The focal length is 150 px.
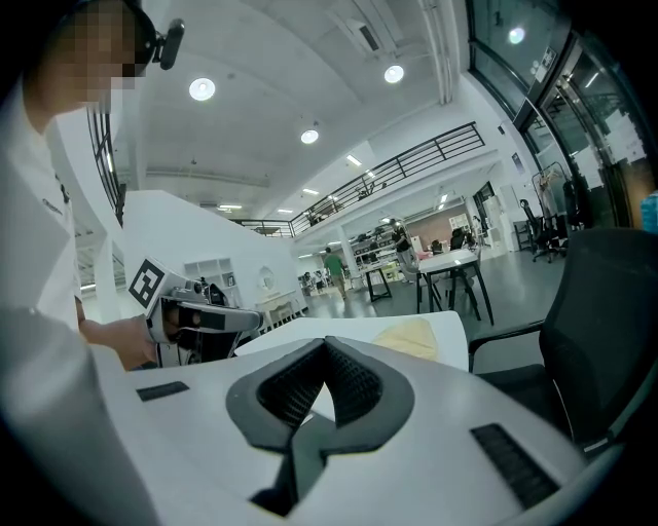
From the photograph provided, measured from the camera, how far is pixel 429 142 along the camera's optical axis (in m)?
3.42

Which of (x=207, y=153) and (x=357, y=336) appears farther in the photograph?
(x=207, y=153)

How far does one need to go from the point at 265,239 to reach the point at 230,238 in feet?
3.43

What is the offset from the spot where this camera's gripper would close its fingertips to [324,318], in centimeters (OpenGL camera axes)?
(-0.8, -38.8, -99.3)

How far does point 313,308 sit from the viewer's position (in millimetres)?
4541

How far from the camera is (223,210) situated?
293.47 inches

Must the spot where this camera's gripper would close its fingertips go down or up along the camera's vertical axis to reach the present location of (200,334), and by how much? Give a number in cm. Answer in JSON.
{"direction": "down", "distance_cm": 4.7}

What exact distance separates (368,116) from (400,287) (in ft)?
17.66

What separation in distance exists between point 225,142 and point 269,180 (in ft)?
9.24

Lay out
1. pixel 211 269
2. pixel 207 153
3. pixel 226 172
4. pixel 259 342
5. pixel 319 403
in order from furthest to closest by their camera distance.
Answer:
pixel 226 172, pixel 207 153, pixel 211 269, pixel 259 342, pixel 319 403

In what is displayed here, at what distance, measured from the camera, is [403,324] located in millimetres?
490

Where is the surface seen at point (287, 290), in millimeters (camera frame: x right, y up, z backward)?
(-1080, -861, -4181)

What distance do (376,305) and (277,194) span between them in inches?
294.29

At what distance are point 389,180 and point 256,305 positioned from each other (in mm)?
5236

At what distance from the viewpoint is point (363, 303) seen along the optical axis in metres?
3.60

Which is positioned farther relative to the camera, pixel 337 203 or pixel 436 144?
pixel 337 203

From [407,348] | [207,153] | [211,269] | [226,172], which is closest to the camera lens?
[407,348]

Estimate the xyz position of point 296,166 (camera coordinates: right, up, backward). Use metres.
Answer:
(-1.284, 3.984, -6.078)

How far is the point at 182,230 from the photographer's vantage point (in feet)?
7.83

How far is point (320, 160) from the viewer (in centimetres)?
581.7

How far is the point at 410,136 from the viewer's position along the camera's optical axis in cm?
379.6

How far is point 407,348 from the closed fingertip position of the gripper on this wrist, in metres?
0.46

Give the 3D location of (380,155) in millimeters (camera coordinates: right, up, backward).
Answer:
(1863, 3546, -4585)

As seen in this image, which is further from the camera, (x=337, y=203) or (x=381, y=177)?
(x=337, y=203)

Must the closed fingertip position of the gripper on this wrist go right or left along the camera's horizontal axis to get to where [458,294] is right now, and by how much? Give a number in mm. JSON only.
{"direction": "right", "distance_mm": 2223}

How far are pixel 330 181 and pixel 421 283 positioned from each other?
24.818ft

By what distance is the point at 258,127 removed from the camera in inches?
158.25
